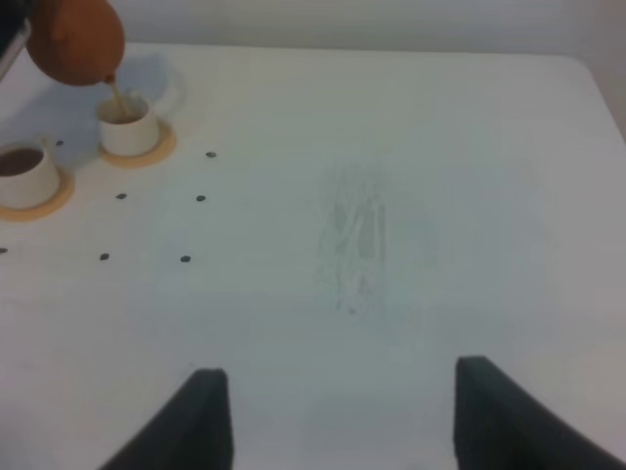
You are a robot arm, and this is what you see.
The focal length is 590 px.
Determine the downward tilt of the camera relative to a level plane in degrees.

46

